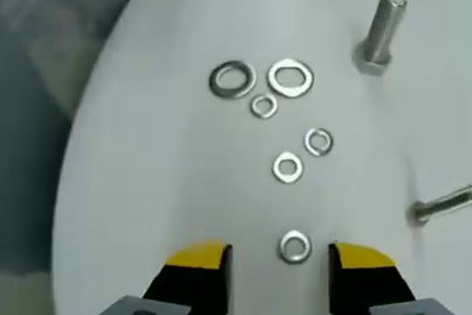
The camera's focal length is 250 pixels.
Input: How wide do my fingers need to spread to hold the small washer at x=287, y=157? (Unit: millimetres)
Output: 18
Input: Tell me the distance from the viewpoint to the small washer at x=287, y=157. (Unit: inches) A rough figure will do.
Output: 6
